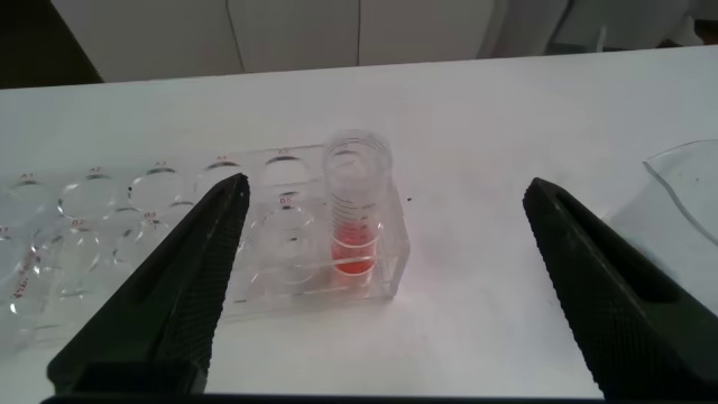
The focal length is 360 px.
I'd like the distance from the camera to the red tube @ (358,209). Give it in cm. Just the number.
16.8
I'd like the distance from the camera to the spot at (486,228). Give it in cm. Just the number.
27.4
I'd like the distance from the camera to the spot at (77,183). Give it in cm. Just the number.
20.6
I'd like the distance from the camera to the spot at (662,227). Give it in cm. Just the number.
17.9
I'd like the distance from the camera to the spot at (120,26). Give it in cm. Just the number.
91.3
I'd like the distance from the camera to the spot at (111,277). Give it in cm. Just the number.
19.1
